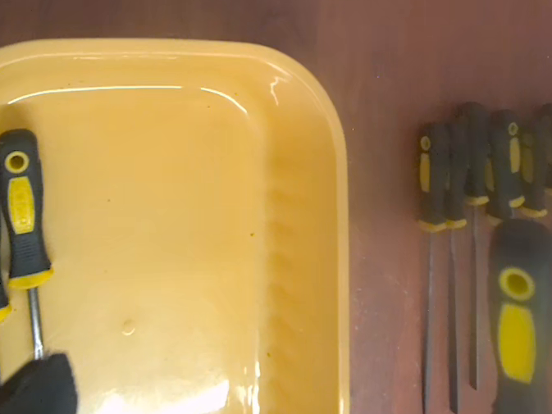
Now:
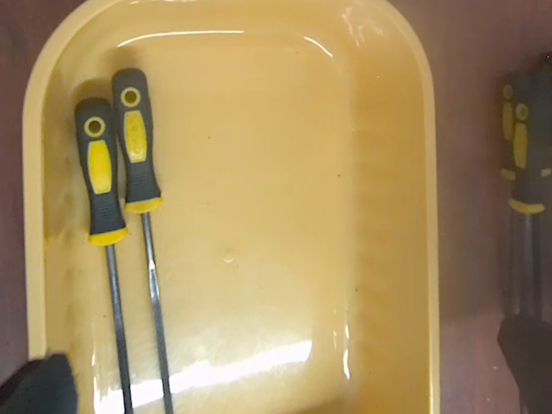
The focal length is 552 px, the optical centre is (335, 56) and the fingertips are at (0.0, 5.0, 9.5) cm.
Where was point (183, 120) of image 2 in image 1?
[79, 181]
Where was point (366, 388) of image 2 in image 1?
out of view
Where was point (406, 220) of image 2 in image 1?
[317, 286]
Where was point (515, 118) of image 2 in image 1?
[432, 166]
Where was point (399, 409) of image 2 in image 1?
out of view
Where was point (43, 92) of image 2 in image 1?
out of view
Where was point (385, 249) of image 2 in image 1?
[296, 313]
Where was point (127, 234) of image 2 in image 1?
[10, 312]
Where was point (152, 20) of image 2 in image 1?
[48, 76]
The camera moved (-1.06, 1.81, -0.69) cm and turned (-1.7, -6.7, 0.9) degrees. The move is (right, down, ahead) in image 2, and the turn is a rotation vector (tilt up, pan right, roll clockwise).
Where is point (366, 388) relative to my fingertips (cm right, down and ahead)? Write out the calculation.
In image 1: out of view, so can't triangulate
Estimated depth ≈ 29.2 cm
Right of the camera ≈ 1.7 cm
Down from the camera ≈ 16.5 cm
From the fingertips = (right, down, depth) − fingertips = (1.7, 16.5, 29.2) − (0.0, 5.0, 9.5) = (1.7, 11.5, 19.7) cm
Between the fingers? no
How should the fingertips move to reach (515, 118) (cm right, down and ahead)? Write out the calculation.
In image 1: (432, 166)
Lens distortion: small, but non-square pixels can throw off triangulation
Estimated depth ≈ 33.5 cm
Right of the camera ≈ 11.0 cm
Down from the camera ≈ 3.5 cm
From the fingertips = (right, down, depth) − fingertips = (11.0, 3.5, 33.5) − (0.0, 5.0, 9.5) = (11.0, -1.5, 24.0) cm
Between the fingers? no
